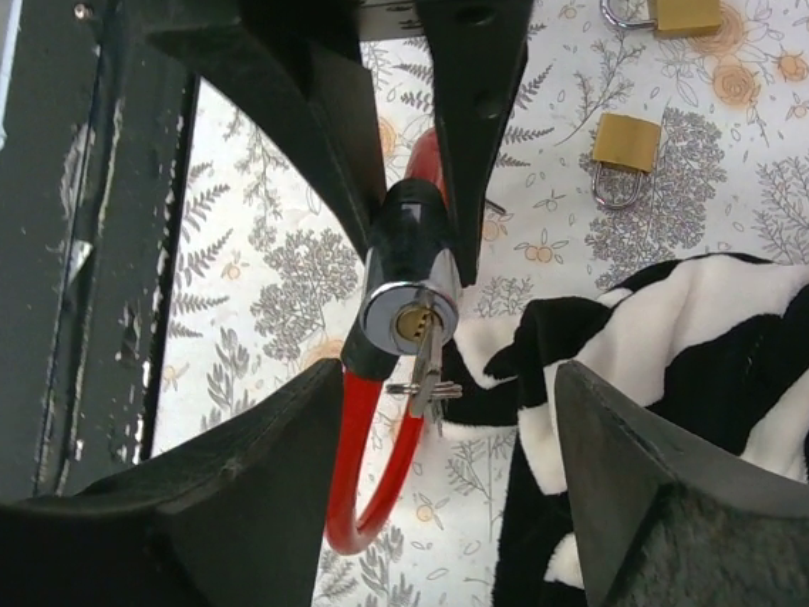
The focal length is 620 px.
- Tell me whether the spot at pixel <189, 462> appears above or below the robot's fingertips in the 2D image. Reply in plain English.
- The spot at pixel <189, 462> appears below the robot's fingertips in the 2D image.
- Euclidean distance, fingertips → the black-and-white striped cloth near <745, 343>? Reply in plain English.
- 7.4 inches, roughly.
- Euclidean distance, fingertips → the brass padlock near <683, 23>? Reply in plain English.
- 13.2 inches, roughly.
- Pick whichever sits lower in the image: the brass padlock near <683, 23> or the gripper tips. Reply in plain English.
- In the image, the gripper tips appear lower than the brass padlock near <683, 23>.
